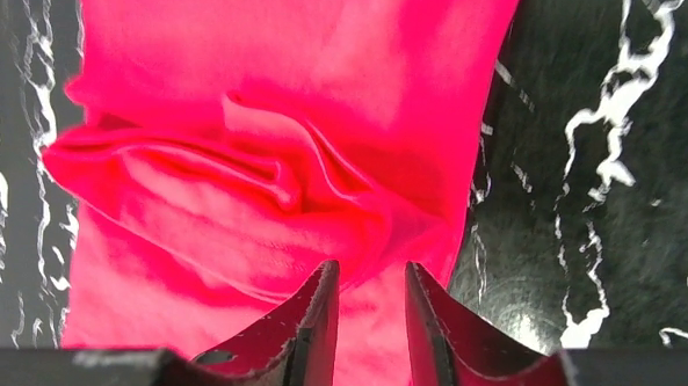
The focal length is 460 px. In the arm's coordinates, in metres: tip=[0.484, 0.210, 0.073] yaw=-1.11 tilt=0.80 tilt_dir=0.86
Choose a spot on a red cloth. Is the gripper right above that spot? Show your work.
Red cloth: at (282, 86)
Going straight down, the gripper lands at: (392, 256)
Gap right in the picture: about -0.063 m
Gap up in the picture: about 0.068 m
Picture right, in the arm's axes = (cos(yaw), sin(yaw)) = (cos(-1.11), sin(-1.11)) = (0.445, -0.896)
Picture up, in the arm's axes = (-sin(yaw), cos(yaw)) = (0.896, 0.445)
Move = gap right * picture right + gap up * picture up = -0.063 * (0.445, -0.896) + 0.068 * (0.896, 0.445) = (0.033, 0.087) m
Target = tip + move = (0.484, 0.210) + (0.033, 0.087) = (0.517, 0.297) m
Distance to move = sqrt(0.033^2 + 0.087^2) = 0.093 m
Lined up (within 0.02 m)? 0.093 >= 0.02, so no
